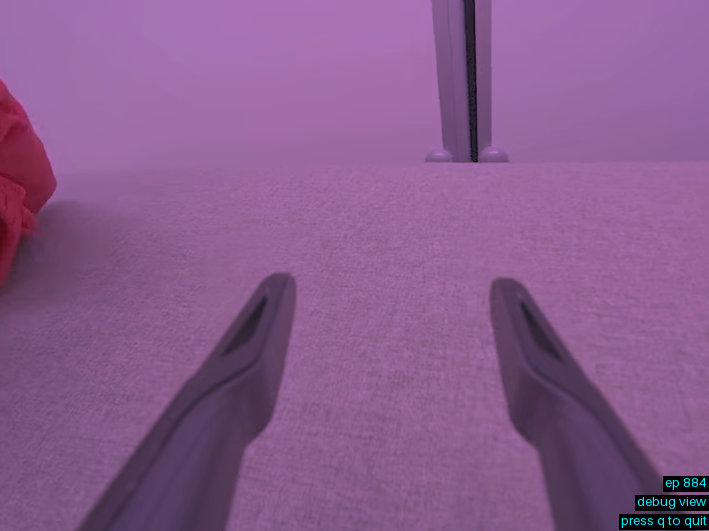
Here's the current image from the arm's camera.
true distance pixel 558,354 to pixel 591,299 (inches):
5.6
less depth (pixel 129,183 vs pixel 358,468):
pixel 358,468
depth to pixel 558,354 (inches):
3.3
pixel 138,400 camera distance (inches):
8.3
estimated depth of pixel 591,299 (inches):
8.2
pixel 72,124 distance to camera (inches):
31.6
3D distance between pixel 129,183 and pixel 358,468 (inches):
13.3
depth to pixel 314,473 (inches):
6.6
